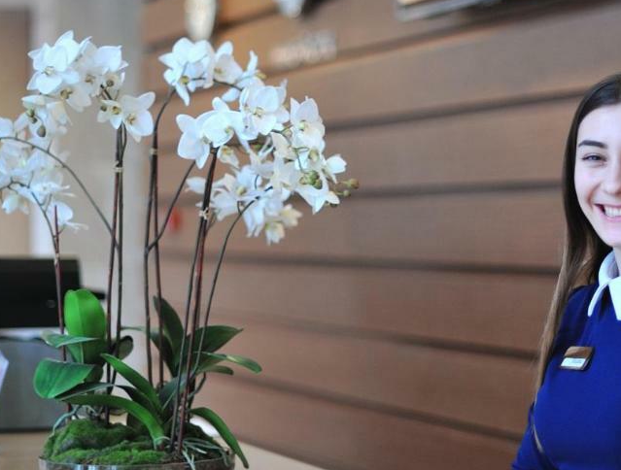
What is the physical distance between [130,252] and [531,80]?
4.33 metres

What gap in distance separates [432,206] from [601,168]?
2.39m

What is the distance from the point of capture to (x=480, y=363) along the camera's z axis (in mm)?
3950

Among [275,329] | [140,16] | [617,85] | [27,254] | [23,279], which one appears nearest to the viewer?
[617,85]

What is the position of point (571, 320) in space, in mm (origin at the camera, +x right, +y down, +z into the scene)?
(367, 121, 1960)

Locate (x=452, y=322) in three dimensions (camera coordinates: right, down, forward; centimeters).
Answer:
(41, 26, 410)

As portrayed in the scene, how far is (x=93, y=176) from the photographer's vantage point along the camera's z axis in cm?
781

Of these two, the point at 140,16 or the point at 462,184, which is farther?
the point at 140,16

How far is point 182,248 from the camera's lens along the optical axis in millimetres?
6061

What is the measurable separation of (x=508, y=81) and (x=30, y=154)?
1.92m

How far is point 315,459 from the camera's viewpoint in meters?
4.94

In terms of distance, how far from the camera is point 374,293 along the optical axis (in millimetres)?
4543

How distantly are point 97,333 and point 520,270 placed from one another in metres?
1.95

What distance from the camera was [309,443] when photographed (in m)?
5.01

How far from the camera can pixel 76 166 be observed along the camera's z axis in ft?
25.7

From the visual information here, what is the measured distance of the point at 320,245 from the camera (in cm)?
488

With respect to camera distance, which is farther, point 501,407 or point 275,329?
point 275,329

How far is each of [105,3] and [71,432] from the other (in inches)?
235

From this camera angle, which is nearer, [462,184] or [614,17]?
[614,17]

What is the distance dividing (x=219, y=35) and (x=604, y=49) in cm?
245

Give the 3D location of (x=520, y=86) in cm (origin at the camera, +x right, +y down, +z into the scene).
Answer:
(57, -40, 377)

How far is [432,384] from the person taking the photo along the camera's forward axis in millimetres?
4201

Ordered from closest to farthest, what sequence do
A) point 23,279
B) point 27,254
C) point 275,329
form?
1. point 23,279
2. point 275,329
3. point 27,254
